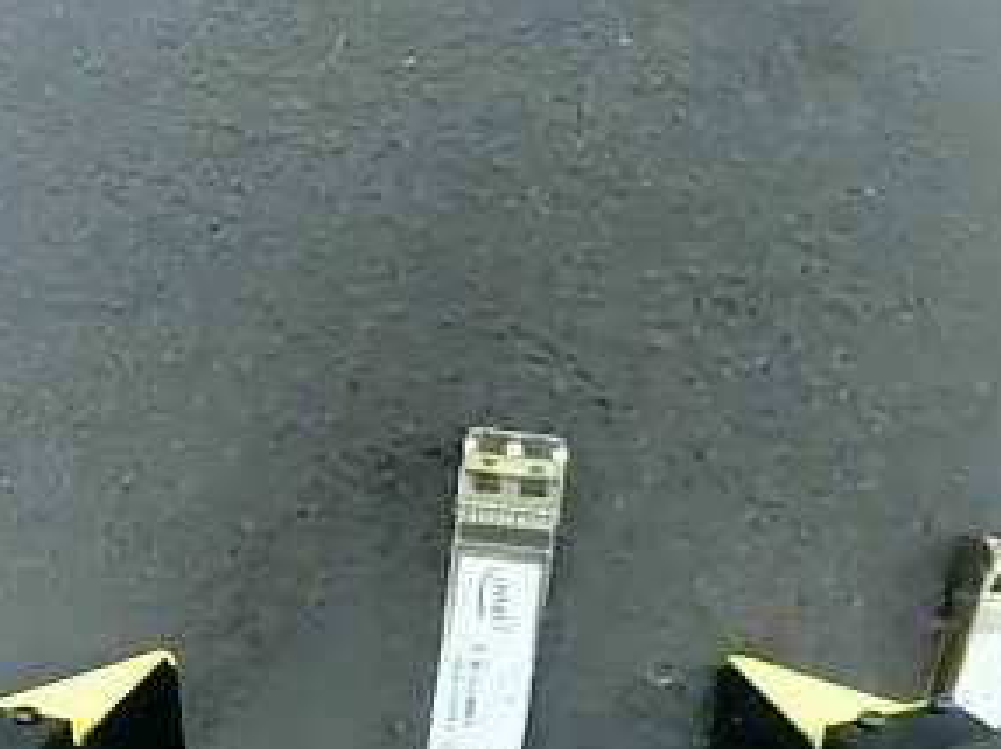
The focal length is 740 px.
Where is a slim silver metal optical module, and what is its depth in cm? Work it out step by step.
Position in the image: (516, 470)
Edge pixels: (445, 611), (535, 624)
Size in pixels = sqrt((535 - 445)^2 + (624 - 611)^2) = 91 px
Real size: about 1.3 cm
Distance = focal length * real size / size in pixels = 740 * 1.3 / 91 = 10.6 cm
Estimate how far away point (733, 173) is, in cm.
10.7
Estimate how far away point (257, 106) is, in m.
0.113
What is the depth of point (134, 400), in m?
0.113
